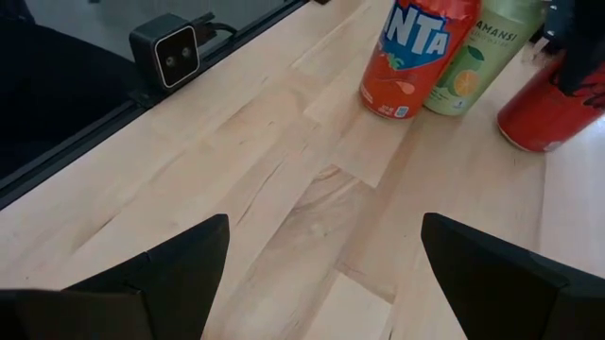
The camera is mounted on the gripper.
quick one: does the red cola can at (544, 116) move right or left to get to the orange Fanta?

left

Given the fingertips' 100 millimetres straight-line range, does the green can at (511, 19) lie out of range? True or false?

true

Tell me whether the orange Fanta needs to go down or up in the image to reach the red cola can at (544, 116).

down

